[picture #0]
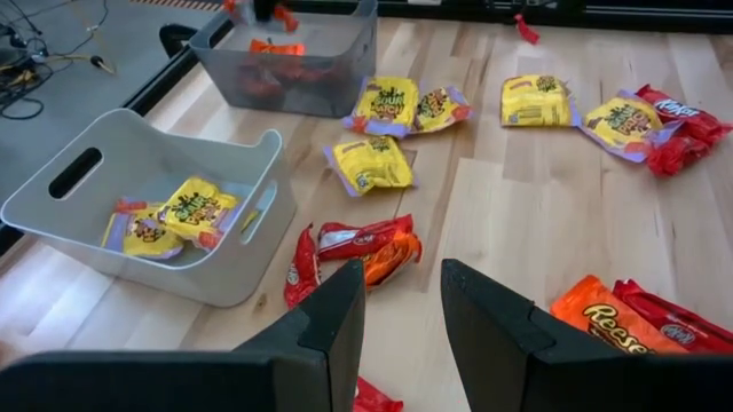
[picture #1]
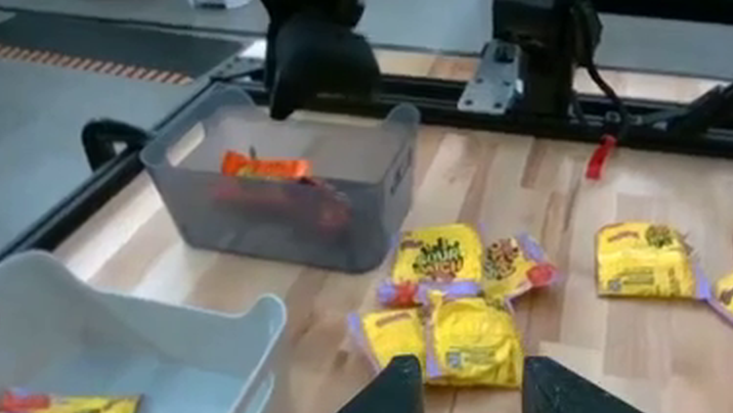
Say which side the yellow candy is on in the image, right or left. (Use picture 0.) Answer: Right
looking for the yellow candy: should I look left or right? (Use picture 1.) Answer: Right
